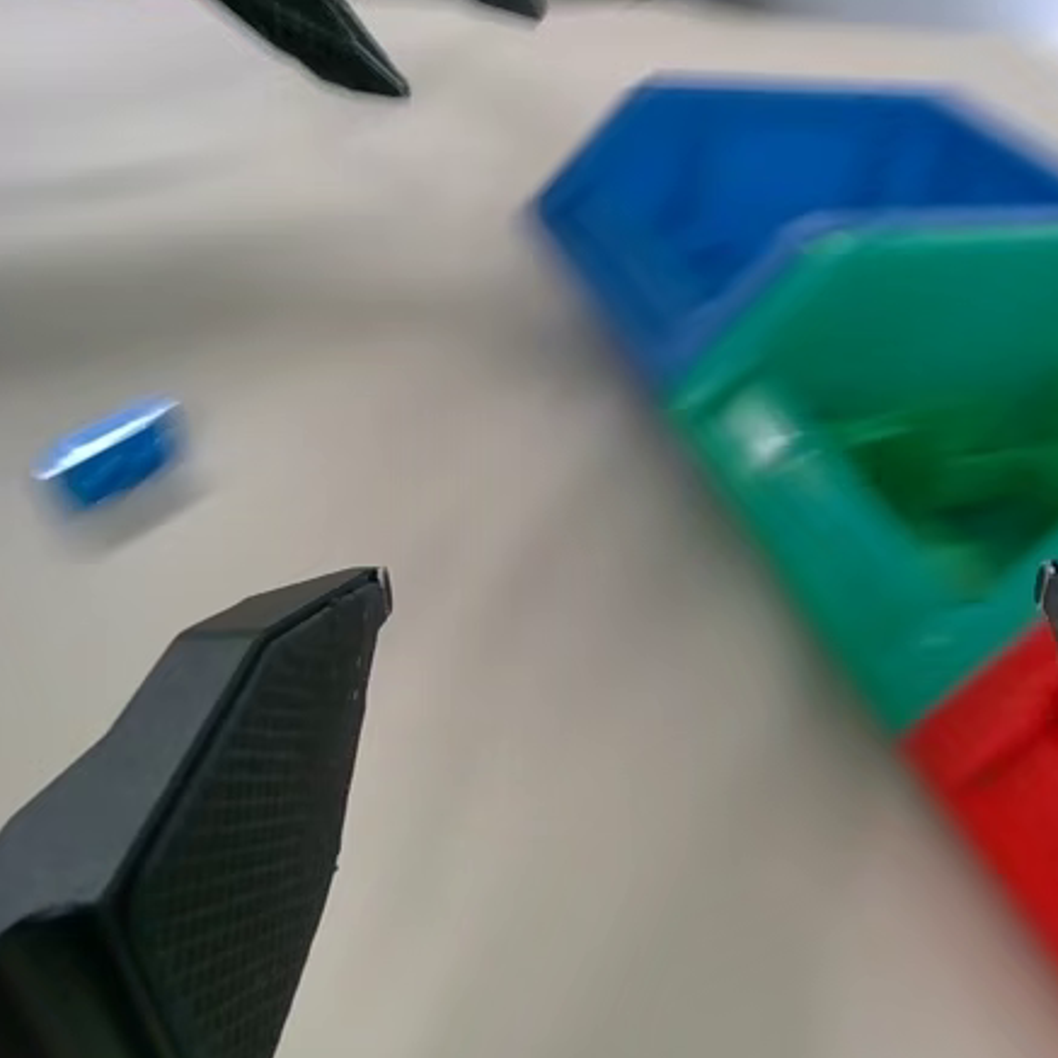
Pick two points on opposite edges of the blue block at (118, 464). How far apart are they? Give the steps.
True size ~ 1.9 cm
Endpoints: (98, 423), (130, 488)
Size in pixels = sqrt((130 - 98)**2 + (488 - 423)**2) = 72 px
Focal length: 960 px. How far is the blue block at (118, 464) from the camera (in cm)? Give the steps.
Depth = focal length * true size / size in pixels = 960 * 1.9 / 72 = 25.3 cm
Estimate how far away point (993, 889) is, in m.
0.201
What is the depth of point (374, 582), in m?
0.098
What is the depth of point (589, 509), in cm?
27.5
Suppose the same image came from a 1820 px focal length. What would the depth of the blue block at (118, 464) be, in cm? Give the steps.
Depth = focal length * true size / size in pixels = 1820 * 1.9 / 72 = 48.0 cm
